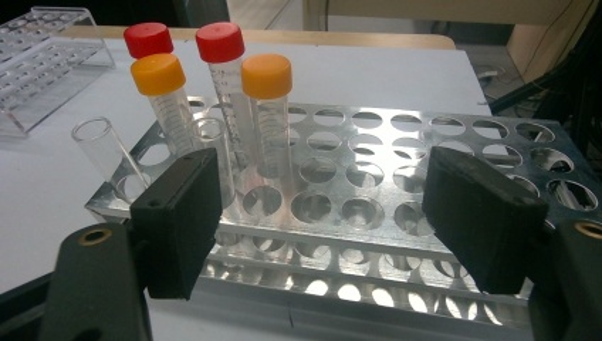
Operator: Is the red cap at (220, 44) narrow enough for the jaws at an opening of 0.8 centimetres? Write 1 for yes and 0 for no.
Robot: 0
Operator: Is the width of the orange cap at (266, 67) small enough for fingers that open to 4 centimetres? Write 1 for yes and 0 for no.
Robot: 1
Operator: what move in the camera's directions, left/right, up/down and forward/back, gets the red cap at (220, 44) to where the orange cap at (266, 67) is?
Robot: 2.2 centimetres right, 1.4 centimetres down, 1.2 centimetres back
